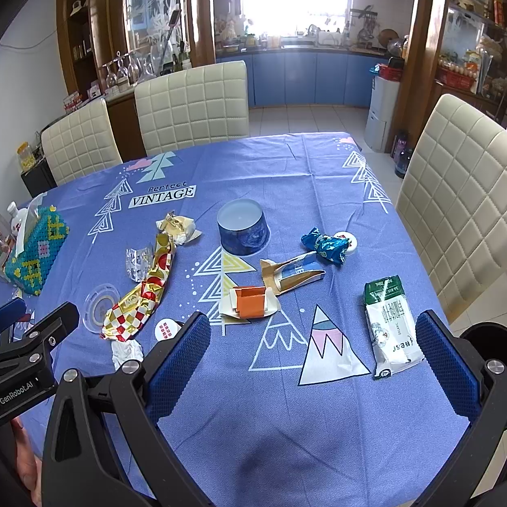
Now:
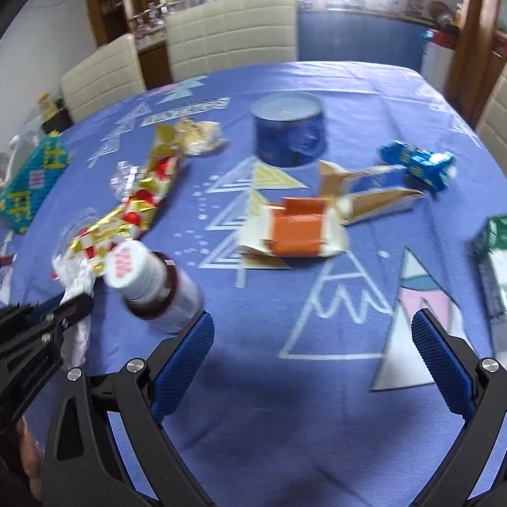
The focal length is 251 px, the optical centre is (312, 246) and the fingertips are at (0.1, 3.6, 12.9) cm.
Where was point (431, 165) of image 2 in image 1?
[333, 249]
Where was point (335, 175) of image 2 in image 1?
[270, 267]
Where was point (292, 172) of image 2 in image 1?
[246, 259]
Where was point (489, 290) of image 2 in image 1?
[369, 326]
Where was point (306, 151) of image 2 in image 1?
[254, 245]
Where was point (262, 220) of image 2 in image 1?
[231, 297]
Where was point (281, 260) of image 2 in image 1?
[245, 319]
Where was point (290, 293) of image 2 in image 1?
[251, 336]
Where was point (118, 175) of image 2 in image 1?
[128, 260]
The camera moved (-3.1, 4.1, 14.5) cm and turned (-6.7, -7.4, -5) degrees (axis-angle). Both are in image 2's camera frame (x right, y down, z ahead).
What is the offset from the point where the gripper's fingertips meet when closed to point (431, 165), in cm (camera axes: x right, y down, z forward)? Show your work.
Same point in image 1: (333, 249)
Lens distortion: too large to triangulate
Depth by eye ≈ 19.4 cm
Right of the camera ≈ 10.4 cm
Down from the camera ≈ -7.1 cm
Offset = (right, down, depth) − fingertips = (10.4, -7.1, 19.4) − (0.1, 3.6, 12.9) = (10.3, -10.7, 6.5) cm
Is that point where the fingertips would close? no
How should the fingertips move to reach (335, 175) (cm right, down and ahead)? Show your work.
Same point in image 1: (270, 267)
Lens distortion: small
Corrected for the turn = (270, 267) rotated by (6.7, 7.4, 5) degrees = (302, 235)
Disparity in y = 235 − 175 = 60 px
Pixels from centre = 235 − 246 = -11 px
Depth = (focal length × move down − pixels from centre × move ahead) ÷ disparity = (251 × 4.1 − (-11) × 14.5) ÷ 60 = (1029.1 − (-159.5)) ÷ 60 = 1188.6 ÷ 60 = 19.8 cm
Right of the camera ≈ 1.9 cm
Down from the camera ≈ -5.8 cm
Offset = (right, down, depth) − fingertips = (1.9, -5.8, 19.8) − (0.1, 3.6, 12.9) = (1.8, -9.4, 6.9) cm
Is that point where the fingertips would close? no
